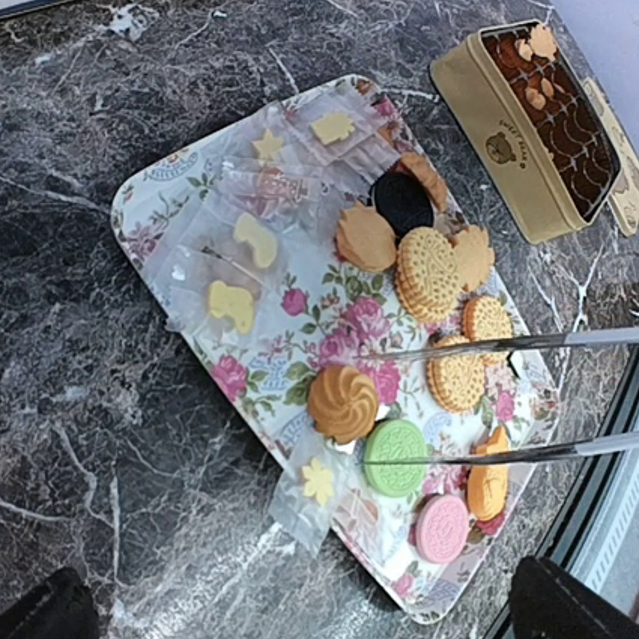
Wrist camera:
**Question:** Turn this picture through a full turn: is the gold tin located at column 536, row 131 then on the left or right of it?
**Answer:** right

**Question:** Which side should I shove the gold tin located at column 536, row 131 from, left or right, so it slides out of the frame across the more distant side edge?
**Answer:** right

